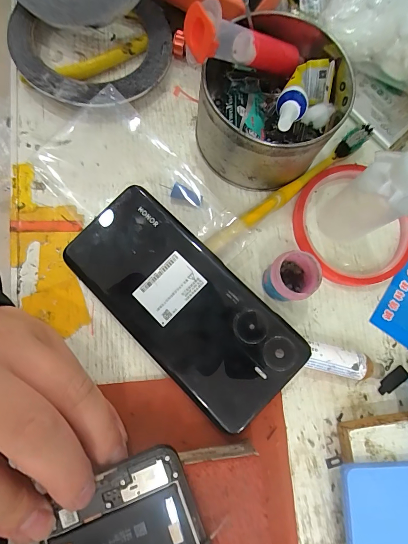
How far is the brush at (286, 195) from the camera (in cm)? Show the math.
Edge pixels: (209, 250), (371, 127)
Real size across the line of sight ≈ 15.0 cm
Apparent size = sqrt((371 - 209)^2 + (250 - 127)^2) = 203 px
Focal length ≈ 320 px
Distance = focal length * real size / apparent size = 320 * 15.0 / 203 = 23.6 cm
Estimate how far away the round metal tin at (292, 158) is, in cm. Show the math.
Edge pixels: (272, 11), (272, 191)
Real size across the line of sight ≈ 12.0 cm
Apparent size = 191 - 11 = 180 px
Distance = focal length * real size / apparent size = 320 * 12.0 / 180 = 21.3 cm
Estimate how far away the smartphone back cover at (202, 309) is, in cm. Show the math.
Edge pixels: (95, 216), (275, 396)
Real size across the line of sight ≈ 16.5 cm
Apparent size = sqrt((275 - 95)^2 + (396 - 216)^2) = 255 px
Distance = focal length * real size / apparent size = 320 * 16.5 / 255 = 20.7 cm
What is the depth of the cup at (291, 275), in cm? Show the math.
Edge pixels: (262, 275), (322, 275)
Real size across the line of sight ≈ 3.9 cm
Apparent size = 322 - 262 = 60 px
Distance = focal length * real size / apparent size = 320 * 3.9 / 60 = 20.8 cm
